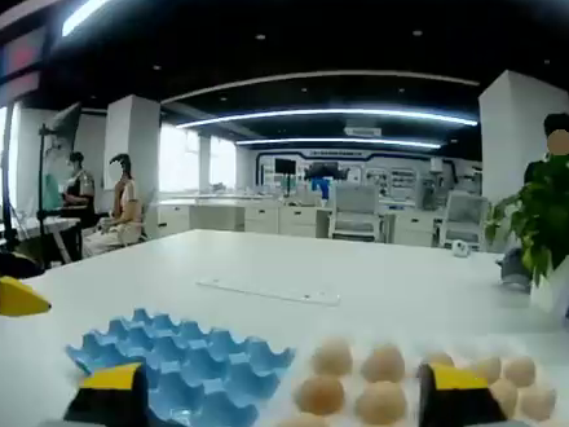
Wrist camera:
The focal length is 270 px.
<question>Estimate how far pixel [215, 91] lies from pixel [190, 95] in the physical scene.</question>
<answer>0.42 m.</answer>
<question>Estimate how far pixel [89, 227] lies from the blue egg tray seen at [177, 369] in the physical scene.</question>
<answer>2.59 m.</answer>
<question>Estimate how far pixel [133, 126] lies from pixel [141, 109] in the physical scene.</question>
<answer>0.34 m.</answer>
<question>Estimate how far pixel [220, 168] lies from pixel [83, 136] in the physical scene.</question>
<answer>3.00 m.</answer>
<question>So how far away from us is pixel [215, 91] in this picture?</question>
<answer>4.13 m.</answer>
<question>camera to the blue egg tray seen at [177, 369] distance pls</question>
<answer>0.20 m.</answer>
<question>Checking: how far is pixel [83, 136] from my camera right now?</question>
<answer>3.70 m.</answer>
